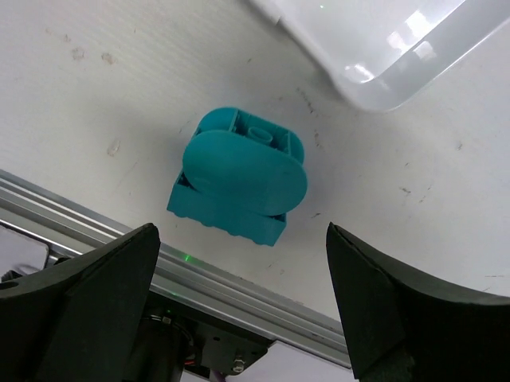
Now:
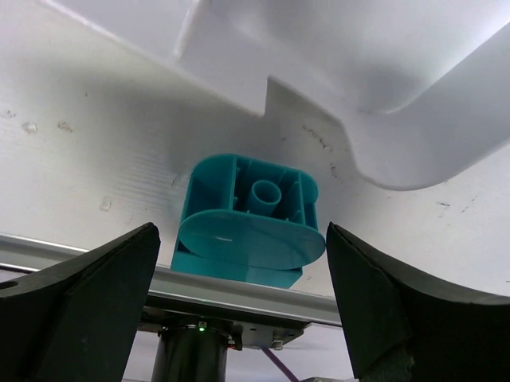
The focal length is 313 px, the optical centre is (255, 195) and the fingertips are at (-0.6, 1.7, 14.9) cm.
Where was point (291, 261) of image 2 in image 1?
[277, 203]
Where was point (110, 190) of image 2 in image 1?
[122, 132]
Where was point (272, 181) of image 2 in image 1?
[266, 130]
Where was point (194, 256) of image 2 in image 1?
[191, 191]
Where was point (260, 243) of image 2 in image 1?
[250, 175]
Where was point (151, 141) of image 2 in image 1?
[174, 84]
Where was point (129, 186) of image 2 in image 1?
[141, 130]
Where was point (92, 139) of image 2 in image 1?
[125, 74]
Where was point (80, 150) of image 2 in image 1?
[112, 83]
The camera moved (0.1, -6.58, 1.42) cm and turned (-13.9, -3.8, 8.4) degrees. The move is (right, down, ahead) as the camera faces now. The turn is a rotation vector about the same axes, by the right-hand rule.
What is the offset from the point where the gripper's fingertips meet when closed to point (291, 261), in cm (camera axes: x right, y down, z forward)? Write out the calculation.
Same point in image 1: (277, 203)
Lens distortion: small
Without the rotation = (277, 203) rotated by (13.9, 3.8, -8.4) degrees = (294, 121)
Shift in y = 121 - 261 = -140 px
Pixels from centre = 121 - 195 = -74 px
Depth = (focal length * move down - pixels from centre * move ahead) / shift = (313 * (-6.58) - (-74) * 1.42) / (-140) = (-2059.54 - (-105.08)) / (-140) = -1954.46 / (-140) = 14.0 cm
Right of the camera = (x - centre x) * depth / focal length = (291 - 255) * 14.0 / 313 = 1.6 cm
Down from the camera = (y - centre y) * depth / focal length = (261 - 195) * 14.0 / 313 = 3.0 cm
Offset = (right, down, depth) - fingertips = (1.6, 3.0, 14.0) - (-0.6, 1.7, 14.9) = (2.2, 1.3, -0.9) cm
Between the fingers? maybe
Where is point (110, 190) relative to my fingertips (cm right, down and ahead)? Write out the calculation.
Same point in image 1: (122, 132)
Lens distortion: small
Without the rotation = (122, 132) rotated by (13.9, 3.8, -8.4) degrees = (123, 71)
Shift in y = 71 - 190 = -119 px
Pixels from centre = 71 - 195 = -124 px
Depth = (focal length * move down - pixels from centre * move ahead) / shift = (313 * (-6.58) - (-124) * 1.42) / (-119) = (-2059.54 - (-176.08)) / (-119) = -1883.46 / (-119) = 15.8 cm
Right of the camera = (x - centre x) * depth / focal length = (110 - 255) * 15.8 / 313 = -7.3 cm
Down from the camera = (y - centre y) * depth / focal length = (190 - 195) * 15.8 / 313 = -0.3 cm
Offset = (right, down, depth) - fingertips = (-7.3, -0.3, 15.8) - (-0.6, 1.7, 14.9) = (-6.7, -2.0, 0.9) cm
Between the fingers? no
